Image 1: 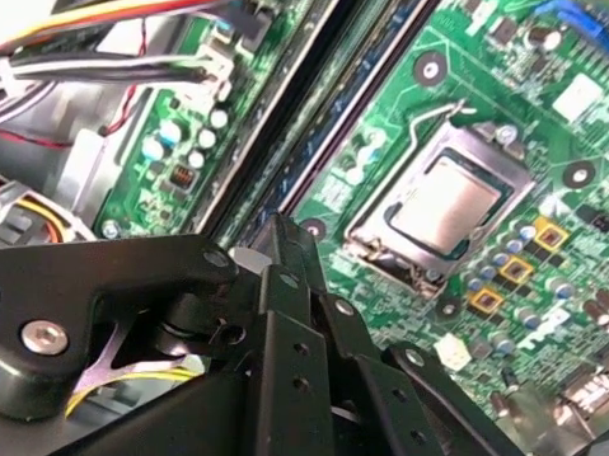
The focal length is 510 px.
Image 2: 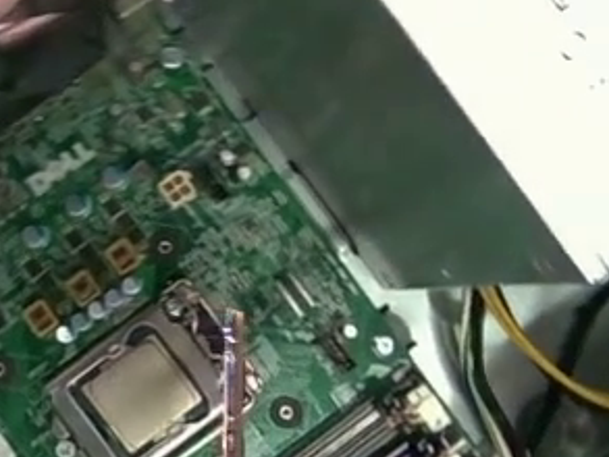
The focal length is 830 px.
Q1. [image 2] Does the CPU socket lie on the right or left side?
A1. Left.

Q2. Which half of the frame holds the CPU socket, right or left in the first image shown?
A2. Right.

